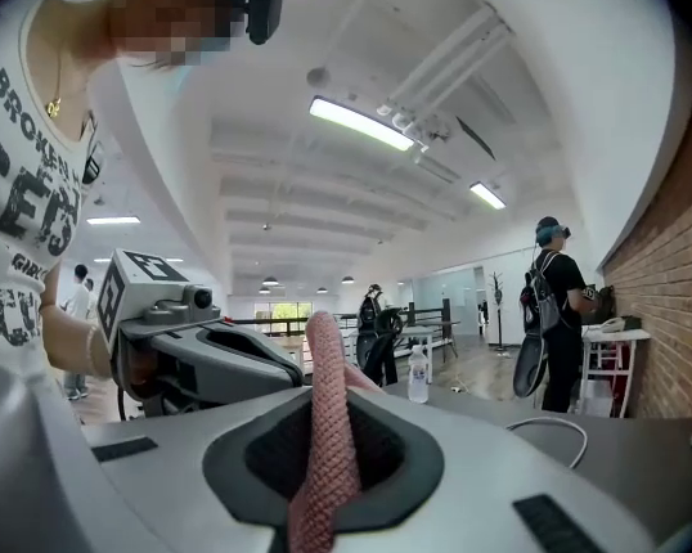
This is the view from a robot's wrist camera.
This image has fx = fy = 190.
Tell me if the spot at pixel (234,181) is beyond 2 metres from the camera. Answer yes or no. yes
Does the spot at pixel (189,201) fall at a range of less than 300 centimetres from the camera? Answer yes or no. yes
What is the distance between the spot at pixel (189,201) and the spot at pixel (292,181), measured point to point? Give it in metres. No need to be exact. 1.97 metres
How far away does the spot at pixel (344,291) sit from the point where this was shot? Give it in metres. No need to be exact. 5.71 metres
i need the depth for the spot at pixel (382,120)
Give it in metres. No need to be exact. 1.72 metres
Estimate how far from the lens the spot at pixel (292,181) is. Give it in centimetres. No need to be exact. 338 centimetres
